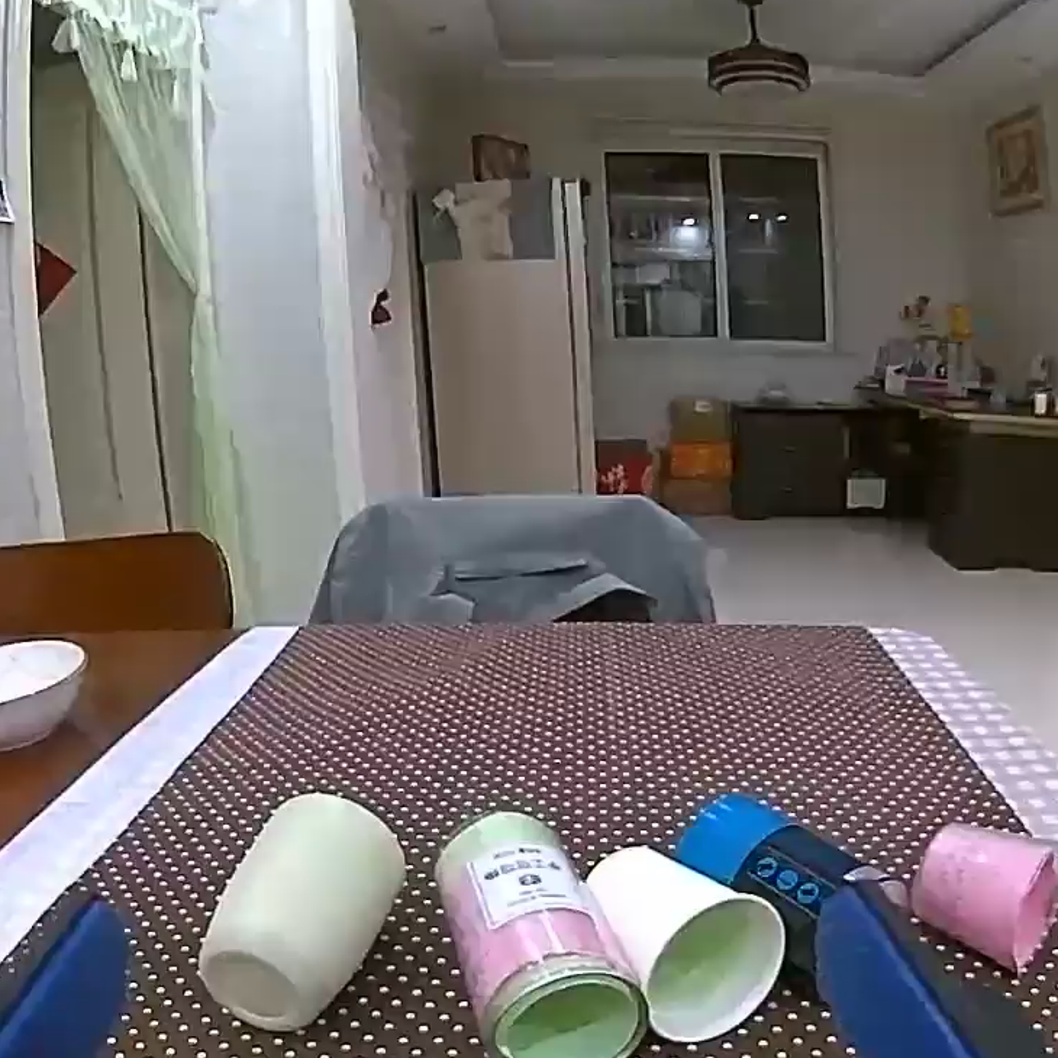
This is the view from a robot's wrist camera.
Answer: to be horizontally centred in the photo, the pale green cup near (x=303, y=910) moves right.
Horizontal move in the image needed to bring the pink-and-green tin near (x=539, y=957) to the pale green cup near (x=303, y=910): left.
direction to move the white cup near (x=687, y=941) to reach the pale green cup near (x=303, y=910), left or right: left
